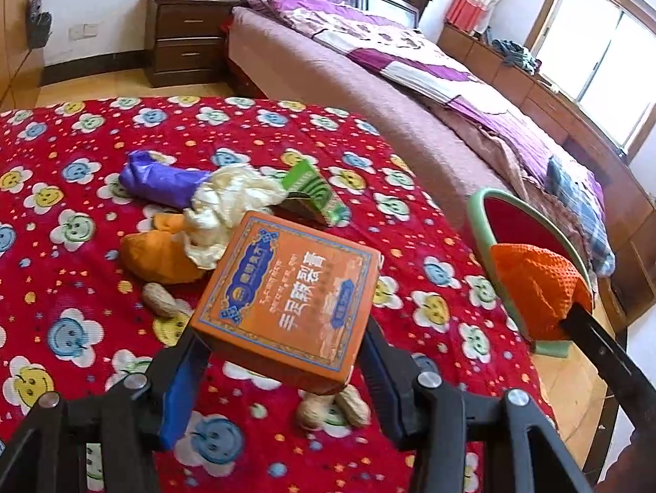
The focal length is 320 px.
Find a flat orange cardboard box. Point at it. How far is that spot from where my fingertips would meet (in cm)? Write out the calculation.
Where the fingertips would meet: pixel (285, 321), depth ≈ 13.1 cm
Flat orange cardboard box: pixel (290, 303), depth ≈ 8.7 cm
Forward = object depth - fingertip depth = 8.7 - 13.1 = -4.4 cm
Right of the fingertips ≈ 0.2 cm
Down from the fingertips ≈ -1.7 cm
Straight-line distance = √(forward² + right² + down²) = √((-4.4)² + 0.2² + (-1.7)²) = 4.7 cm
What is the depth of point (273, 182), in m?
0.209
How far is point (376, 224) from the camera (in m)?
0.287
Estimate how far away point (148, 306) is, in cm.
18.1
